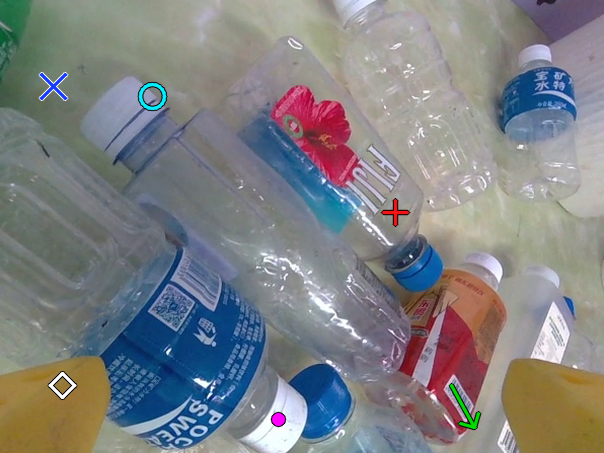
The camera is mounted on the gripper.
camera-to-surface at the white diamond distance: 7.6 centimetres
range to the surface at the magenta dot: 16.2 centimetres
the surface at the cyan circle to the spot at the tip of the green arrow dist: 24.4 centimetres
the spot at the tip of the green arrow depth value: 23.0 centimetres
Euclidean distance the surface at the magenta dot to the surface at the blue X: 17.5 centimetres
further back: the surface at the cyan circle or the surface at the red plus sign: the surface at the red plus sign
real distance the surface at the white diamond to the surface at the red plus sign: 17.5 centimetres
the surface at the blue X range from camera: 17.7 centimetres
